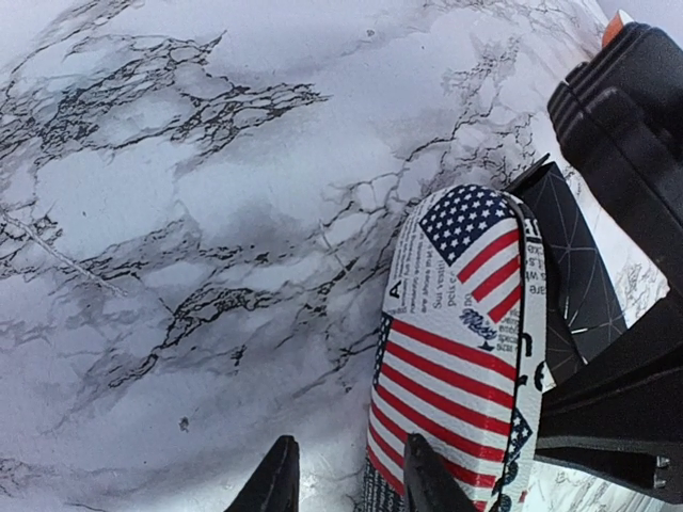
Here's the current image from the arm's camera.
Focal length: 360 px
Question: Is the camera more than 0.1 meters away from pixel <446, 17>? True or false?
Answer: true

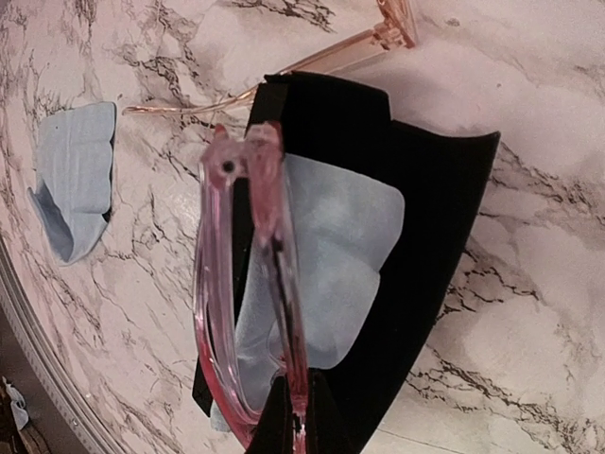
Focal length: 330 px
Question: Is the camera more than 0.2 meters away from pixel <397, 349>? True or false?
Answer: false

